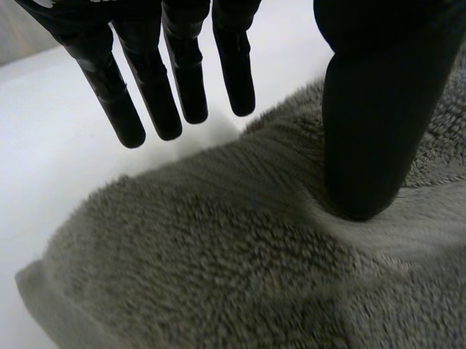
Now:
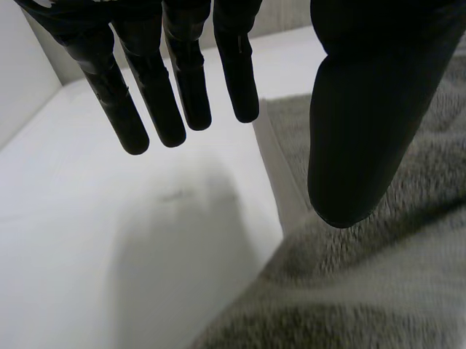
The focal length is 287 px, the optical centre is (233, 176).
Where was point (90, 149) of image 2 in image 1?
[28, 152]
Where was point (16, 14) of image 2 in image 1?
out of view
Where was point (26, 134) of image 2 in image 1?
out of view
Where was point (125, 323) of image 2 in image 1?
out of view
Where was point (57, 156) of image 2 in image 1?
out of view
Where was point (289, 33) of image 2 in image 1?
out of view
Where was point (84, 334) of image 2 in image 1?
out of view
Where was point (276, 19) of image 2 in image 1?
out of view
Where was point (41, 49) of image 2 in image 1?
out of view
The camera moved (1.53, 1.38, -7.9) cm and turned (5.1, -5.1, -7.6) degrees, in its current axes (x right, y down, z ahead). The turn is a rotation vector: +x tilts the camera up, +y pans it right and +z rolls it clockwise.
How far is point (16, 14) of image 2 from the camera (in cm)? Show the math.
Same point in image 1: out of view, so can't triangulate
Estimated depth ≈ 57.1 cm
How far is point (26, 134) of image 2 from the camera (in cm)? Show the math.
Same point in image 1: out of view, so can't triangulate
Estimated depth ≈ 46.1 cm
